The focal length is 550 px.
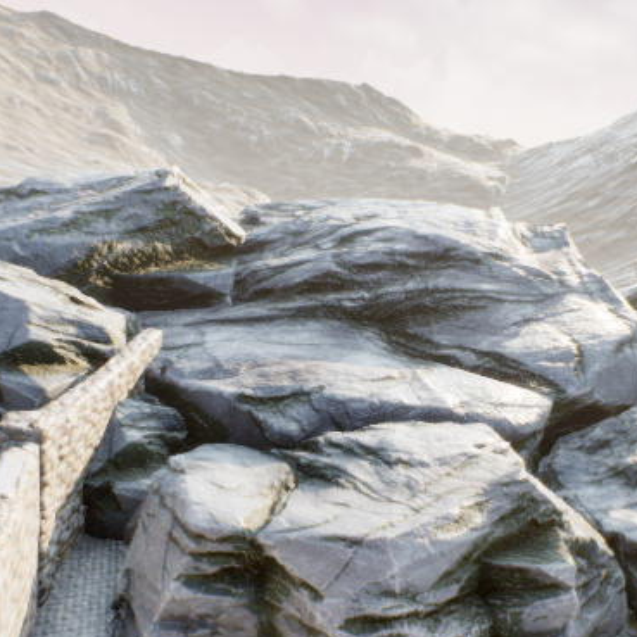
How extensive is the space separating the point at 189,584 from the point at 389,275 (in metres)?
11.4

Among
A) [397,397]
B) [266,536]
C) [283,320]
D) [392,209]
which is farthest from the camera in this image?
[392,209]

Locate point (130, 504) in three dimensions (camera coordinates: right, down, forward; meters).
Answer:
(-3.61, 3.66, 11.23)

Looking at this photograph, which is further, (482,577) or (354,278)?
(354,278)

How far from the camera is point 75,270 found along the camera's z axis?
16288 mm

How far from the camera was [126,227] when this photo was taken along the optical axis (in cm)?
1762

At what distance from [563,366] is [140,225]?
13.3m

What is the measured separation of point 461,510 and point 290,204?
19.3 meters

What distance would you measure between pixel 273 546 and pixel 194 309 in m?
10.5

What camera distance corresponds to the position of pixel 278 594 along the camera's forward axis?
7978mm

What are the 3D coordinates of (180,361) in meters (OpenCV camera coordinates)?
(-3.31, 1.08, 14.07)

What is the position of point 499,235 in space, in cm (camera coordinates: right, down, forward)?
(667, -301, 1957)

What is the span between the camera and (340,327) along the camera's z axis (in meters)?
16.2

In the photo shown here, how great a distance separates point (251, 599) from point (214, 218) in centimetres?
1404

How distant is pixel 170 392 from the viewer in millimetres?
13438

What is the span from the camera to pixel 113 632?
918 cm

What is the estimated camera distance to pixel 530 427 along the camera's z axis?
11816 mm

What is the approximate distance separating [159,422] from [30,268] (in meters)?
5.99

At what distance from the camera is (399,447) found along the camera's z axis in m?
9.84

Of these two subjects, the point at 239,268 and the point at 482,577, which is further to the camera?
the point at 239,268

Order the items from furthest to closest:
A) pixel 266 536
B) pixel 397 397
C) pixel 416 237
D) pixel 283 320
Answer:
pixel 416 237 → pixel 283 320 → pixel 397 397 → pixel 266 536

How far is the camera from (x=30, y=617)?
8.82 metres

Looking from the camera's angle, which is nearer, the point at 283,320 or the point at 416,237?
the point at 283,320
